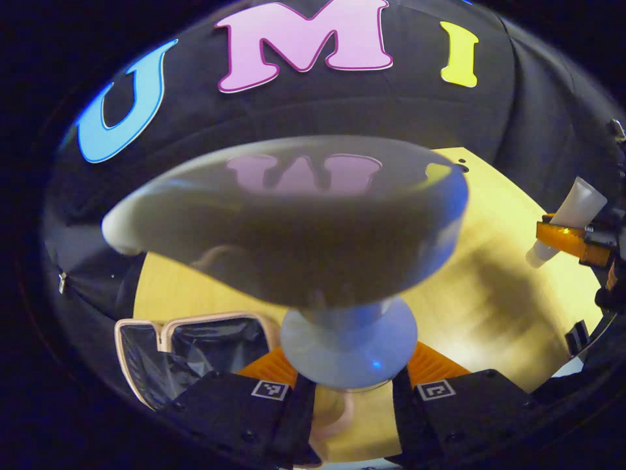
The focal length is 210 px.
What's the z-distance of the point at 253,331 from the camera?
The depth is 28.8 centimetres.
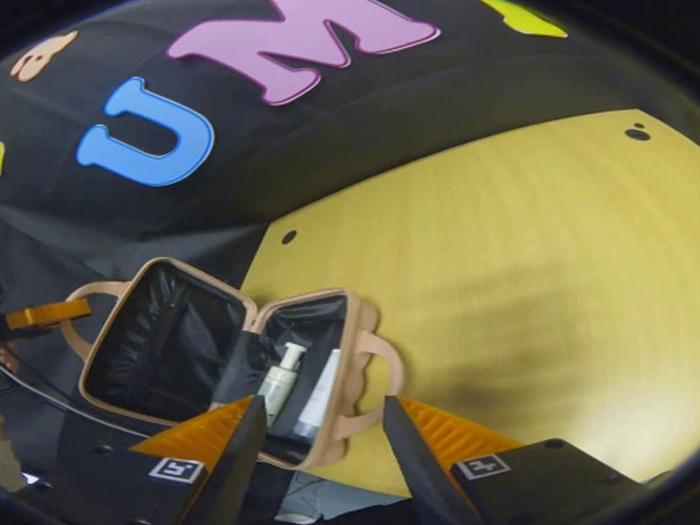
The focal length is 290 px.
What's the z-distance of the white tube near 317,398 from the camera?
The depth is 35.5 centimetres.
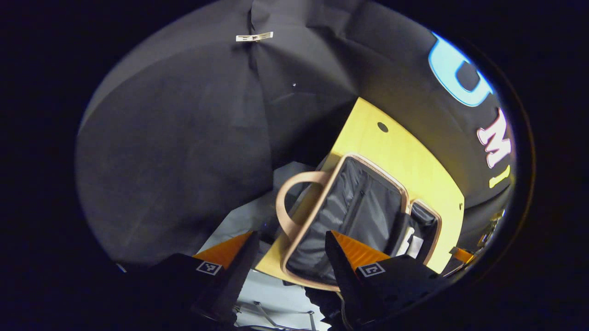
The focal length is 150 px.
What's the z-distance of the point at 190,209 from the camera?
The depth is 53.0 centimetres.
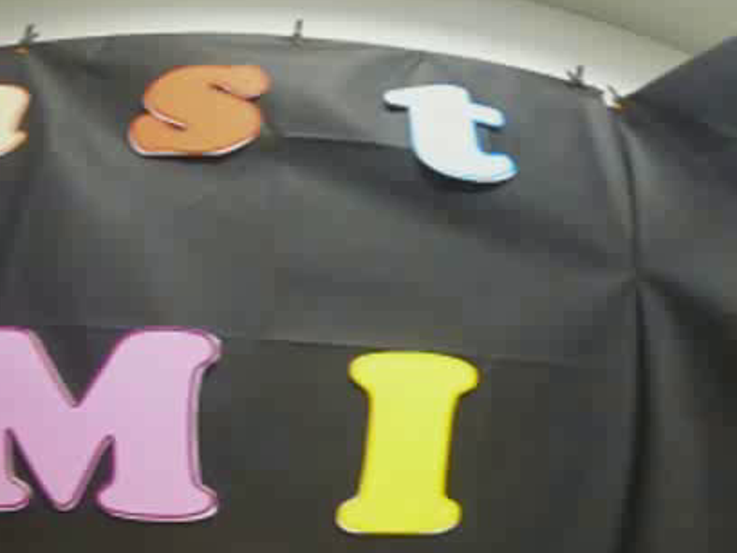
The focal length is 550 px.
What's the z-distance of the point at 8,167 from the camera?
The depth is 67.5 centimetres.
